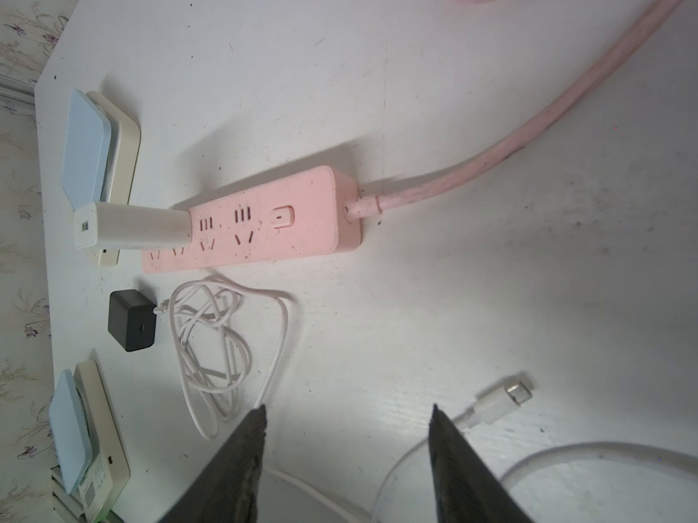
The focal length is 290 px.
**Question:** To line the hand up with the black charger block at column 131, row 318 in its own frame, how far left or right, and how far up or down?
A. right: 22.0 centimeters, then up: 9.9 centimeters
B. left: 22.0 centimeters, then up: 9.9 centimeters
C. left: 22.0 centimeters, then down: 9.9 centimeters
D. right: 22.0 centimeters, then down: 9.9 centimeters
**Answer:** C

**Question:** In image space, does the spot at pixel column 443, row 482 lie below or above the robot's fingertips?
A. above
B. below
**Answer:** B

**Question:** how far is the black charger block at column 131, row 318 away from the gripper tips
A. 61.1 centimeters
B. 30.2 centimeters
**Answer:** B

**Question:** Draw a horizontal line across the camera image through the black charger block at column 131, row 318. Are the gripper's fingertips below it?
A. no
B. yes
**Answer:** B

